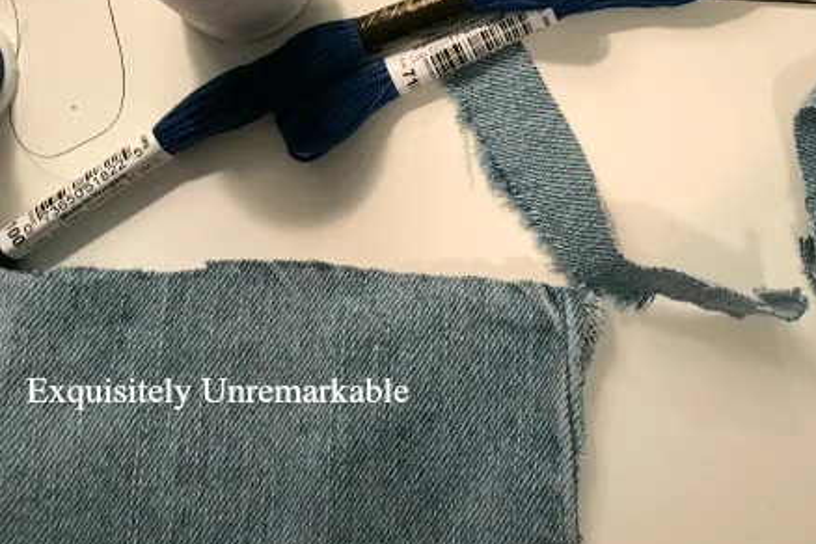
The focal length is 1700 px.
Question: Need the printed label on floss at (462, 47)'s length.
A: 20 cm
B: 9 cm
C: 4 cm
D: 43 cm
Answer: C: 4 cm

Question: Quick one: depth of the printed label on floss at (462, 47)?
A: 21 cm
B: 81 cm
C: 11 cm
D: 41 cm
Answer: D: 41 cm

